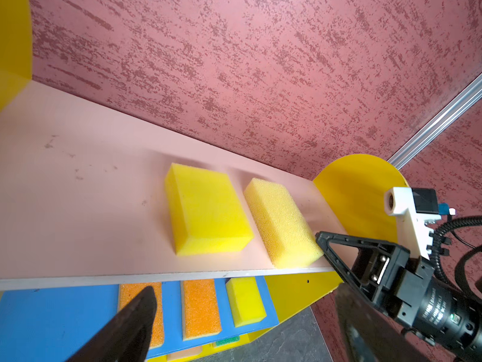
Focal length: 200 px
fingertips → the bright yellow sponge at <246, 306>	40.2 centimeters
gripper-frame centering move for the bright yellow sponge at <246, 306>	Right 0.5 centimeters; down 33.7 centimeters
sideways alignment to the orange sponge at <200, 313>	Left 8.3 centimeters
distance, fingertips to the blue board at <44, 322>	37.1 centimeters
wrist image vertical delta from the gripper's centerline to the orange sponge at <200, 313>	Down 30.0 centimeters
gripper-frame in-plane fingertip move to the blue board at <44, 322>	Left 28.3 centimeters; down 20.9 centimeters
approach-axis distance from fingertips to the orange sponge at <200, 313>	18.0 centimeters
